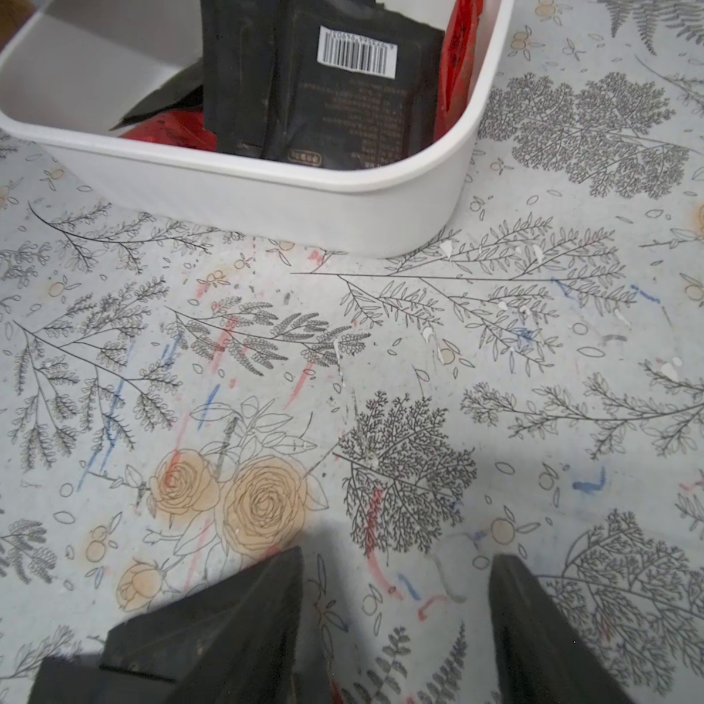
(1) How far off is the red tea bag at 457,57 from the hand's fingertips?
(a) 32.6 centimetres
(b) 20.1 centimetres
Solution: b
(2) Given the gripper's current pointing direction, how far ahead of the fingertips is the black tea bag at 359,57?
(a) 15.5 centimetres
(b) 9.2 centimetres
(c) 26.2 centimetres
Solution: a
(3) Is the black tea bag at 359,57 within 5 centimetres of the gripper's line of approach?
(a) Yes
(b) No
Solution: b
